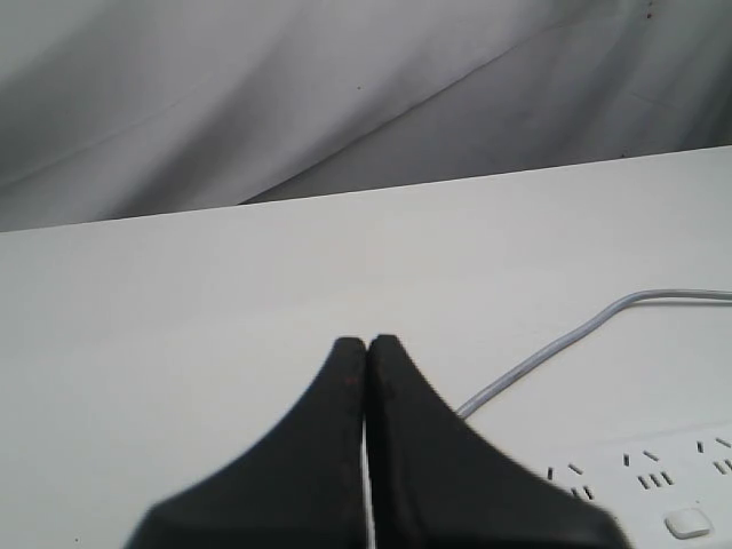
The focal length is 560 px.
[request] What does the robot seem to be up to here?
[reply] Unclear, possibly handling something with a cable
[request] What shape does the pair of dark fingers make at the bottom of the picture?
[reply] A triangle pointing upward
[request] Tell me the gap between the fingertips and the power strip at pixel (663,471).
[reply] 23 centimeters.
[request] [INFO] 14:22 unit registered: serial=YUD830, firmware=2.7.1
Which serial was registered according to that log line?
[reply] The registered serial was YUD830.
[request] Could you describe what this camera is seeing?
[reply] A plain white surface fills most of the view, with pale, softly creased material behind it. Two dark gripper fingers reach in from the bottom, close to a grey cable that runs off to the right. At the lower right is part of a white object with dark slots and a small raised button.
